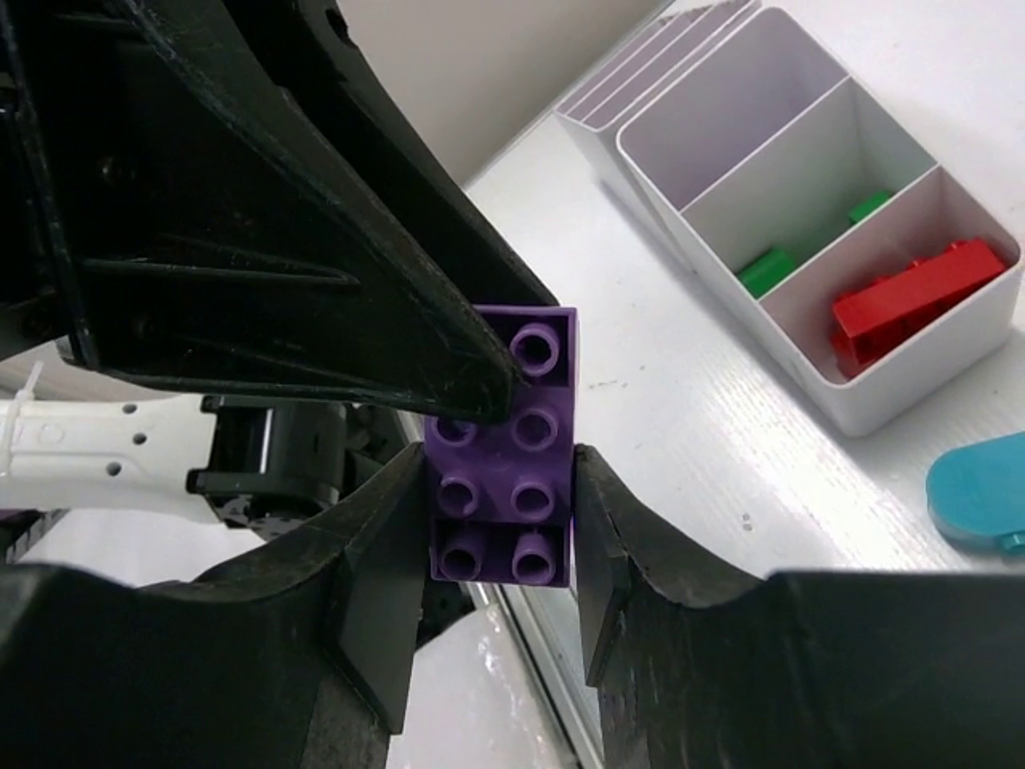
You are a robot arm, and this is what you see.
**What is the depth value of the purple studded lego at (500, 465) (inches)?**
In camera coordinates, the purple studded lego at (500, 465) has a depth of 5.1 in.

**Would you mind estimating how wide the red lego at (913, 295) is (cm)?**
A grasp on the red lego at (913, 295) requires a jaw opening of about 2.5 cm.

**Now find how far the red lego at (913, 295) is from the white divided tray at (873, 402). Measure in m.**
The vector from the white divided tray at (873, 402) to the red lego at (913, 295) has a length of 0.051 m.

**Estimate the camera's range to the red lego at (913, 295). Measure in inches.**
From where the picture was taken, the red lego at (913, 295) is about 10.4 in away.

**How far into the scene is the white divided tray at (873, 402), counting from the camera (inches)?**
The white divided tray at (873, 402) sits 11.2 in from the camera.

